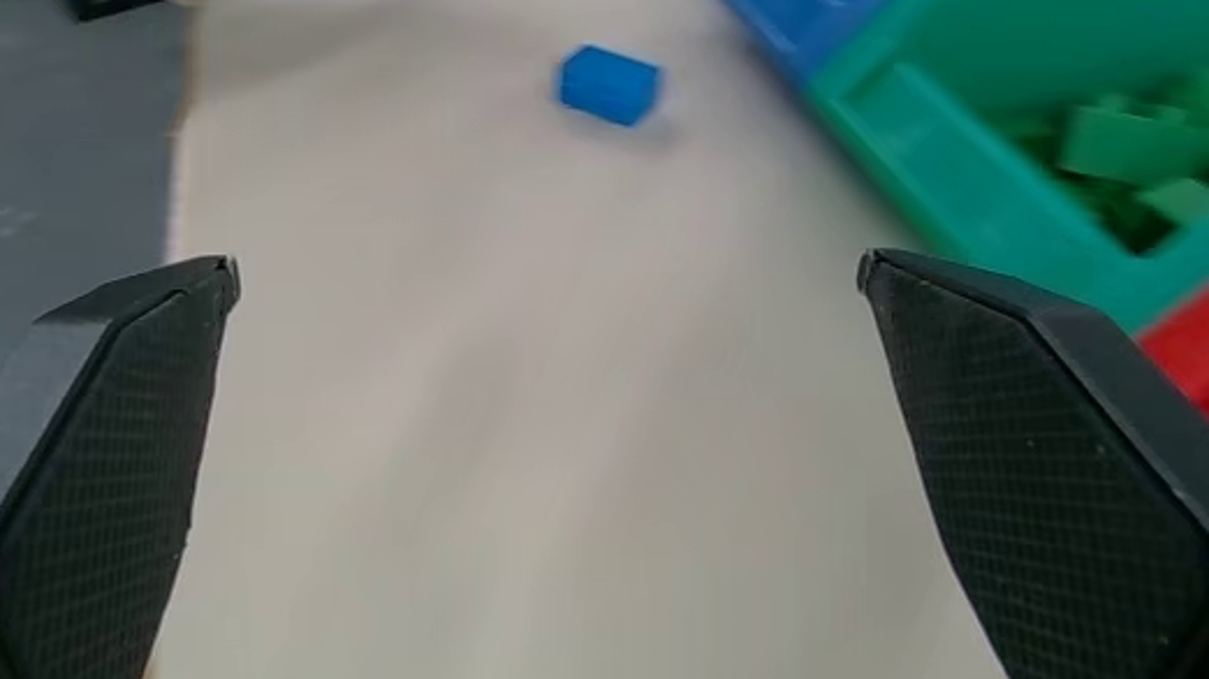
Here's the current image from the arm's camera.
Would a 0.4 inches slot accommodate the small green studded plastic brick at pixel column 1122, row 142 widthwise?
No.
